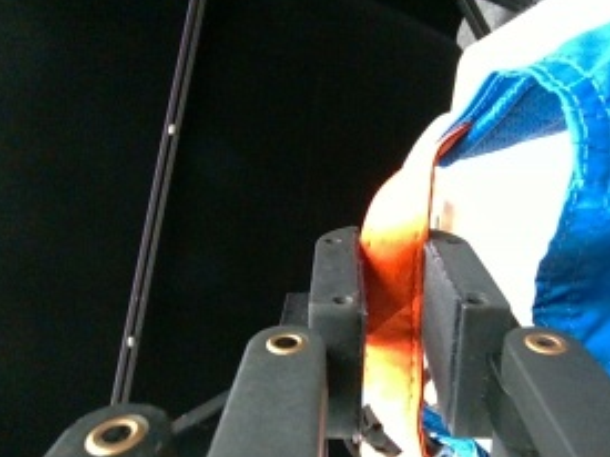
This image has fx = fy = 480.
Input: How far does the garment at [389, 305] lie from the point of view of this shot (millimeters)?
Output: Approx. 114 mm.
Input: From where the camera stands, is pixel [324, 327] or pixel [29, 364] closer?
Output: Pixel [324, 327].
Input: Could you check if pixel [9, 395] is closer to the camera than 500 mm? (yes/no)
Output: No.
